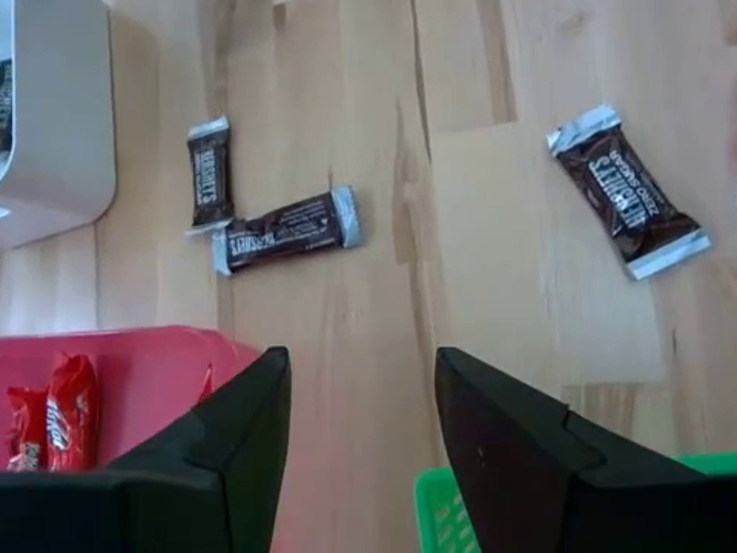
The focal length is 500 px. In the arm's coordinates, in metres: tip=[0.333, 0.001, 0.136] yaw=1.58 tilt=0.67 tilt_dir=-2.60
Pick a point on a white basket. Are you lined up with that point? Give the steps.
White basket: pixel (54, 125)
Spot straight below the gripper: (453, 380)
Offset right in the picture ≈ -0.210 m
Offset up in the picture ≈ 0.147 m
Picture right, in the arm's axes = (cos(yaw), sin(yaw)) = (cos(1.58), sin(1.58)) = (-0.009, 1.000)
Picture up, in the arm's axes = (-sin(yaw), cos(yaw)) = (-1.000, -0.009)
Move = offset right × picture right + offset up × picture up = -0.210 × (-0.009, 1.000) + 0.147 × (-1.000, -0.009) = (-0.145, -0.211) m
Target = tip + move = (0.333, 0.001) + (-0.145, -0.211) = (0.188, -0.210) m
Length of the move = √((-0.145)² + (-0.211)²) = 0.256 m
Lined up (within 0.02 m)? 0.256 ≥ 0.02, so no
